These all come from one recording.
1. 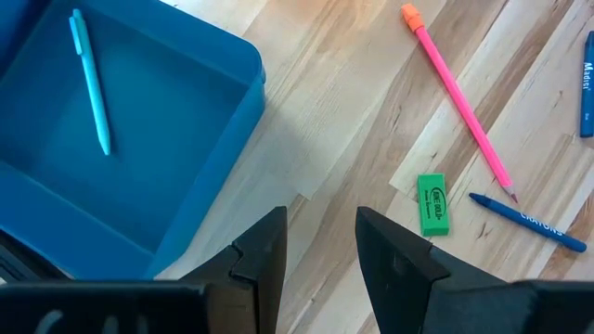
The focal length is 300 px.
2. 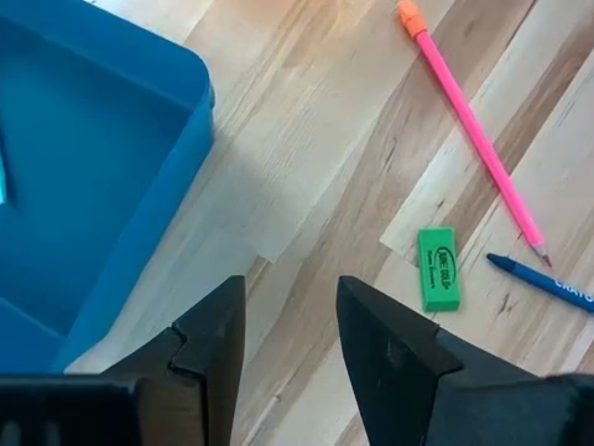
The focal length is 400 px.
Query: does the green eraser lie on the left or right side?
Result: right
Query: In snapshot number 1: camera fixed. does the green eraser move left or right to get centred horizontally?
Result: left
